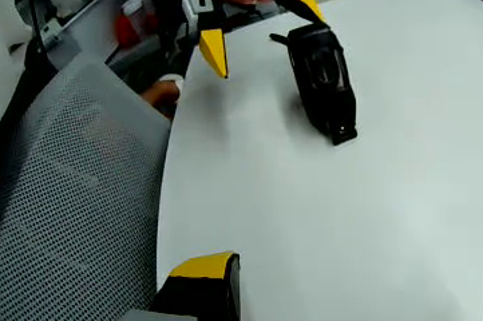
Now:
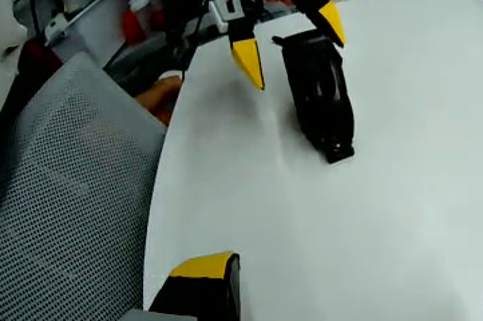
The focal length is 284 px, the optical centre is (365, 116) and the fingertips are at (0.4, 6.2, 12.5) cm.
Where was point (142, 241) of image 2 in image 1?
[151, 234]
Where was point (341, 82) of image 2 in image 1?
[344, 70]
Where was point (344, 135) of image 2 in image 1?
[347, 120]
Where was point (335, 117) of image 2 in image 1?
[338, 103]
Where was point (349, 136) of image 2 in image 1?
[352, 120]
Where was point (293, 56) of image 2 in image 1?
[297, 50]
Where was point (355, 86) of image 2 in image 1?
[353, 76]
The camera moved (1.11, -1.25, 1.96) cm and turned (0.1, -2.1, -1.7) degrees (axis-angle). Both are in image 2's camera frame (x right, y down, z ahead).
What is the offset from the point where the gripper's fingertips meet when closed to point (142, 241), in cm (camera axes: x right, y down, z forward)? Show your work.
In image 1: (151, 234)
Lens distortion: too large to triangulate
Depth ≈ 19.9 cm
Right of the camera ≈ -22.4 cm
Down from the camera ≈ 12.6 cm
Offset = (right, down, depth) − fingertips = (-22.4, 12.6, 19.9) − (0.4, 6.2, 12.5) = (-22.8, 6.4, 7.4) cm
Between the fingers? no
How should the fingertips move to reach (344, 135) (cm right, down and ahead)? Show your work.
In image 1: (347, 120)
Lens distortion: small
Without the rotation = (347, 120) rotated by (-0.1, 2.1, 1.7) degrees = (357, 120)
Shift in y = 120 − 135 = -15 px
Pixels from centre = 120 − 116 = 4 px
Depth = (focal length × move down − pixels from centre × move ahead) ÷ shift = (284 × (-1.25) − 4 × 1.96) ÷ (-15) = (-355 − 7.84) ÷ (-15) = -362.84 ÷ (-15) = 24.2 cm
Right of the camera = (x − centre x) × depth ÷ focal length = (344 − 365) × 24.2 ÷ 284 = -1.8 cm
Down from the camera = (y − centre y) × depth ÷ focal length = (135 − 116) × 24.2 ÷ 284 = 1.6 cm
Offset = (right, down, depth) − fingertips = (-1.8, 1.6, 24.2) − (0.4, 6.2, 12.5) = (-2.2, -4.6, 11.7) cm
Between the fingers? no
